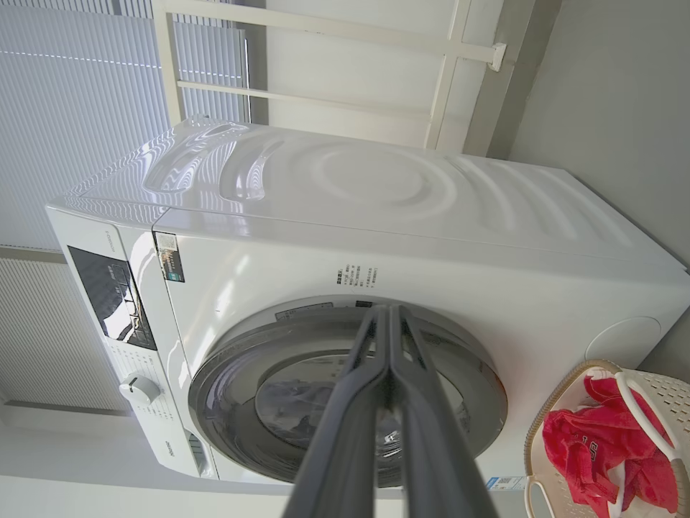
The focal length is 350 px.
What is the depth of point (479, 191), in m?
0.644
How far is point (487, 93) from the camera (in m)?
1.227
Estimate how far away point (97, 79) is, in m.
1.243
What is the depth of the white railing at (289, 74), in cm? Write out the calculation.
Real span ≈ 95.8 cm
Edges: (162, 74), (453, 74)
Span in the image = 453 - 162 = 291 px
Distance = focal length · real span / span in the image = 350 · 95.8 / 291 = 115.2 cm
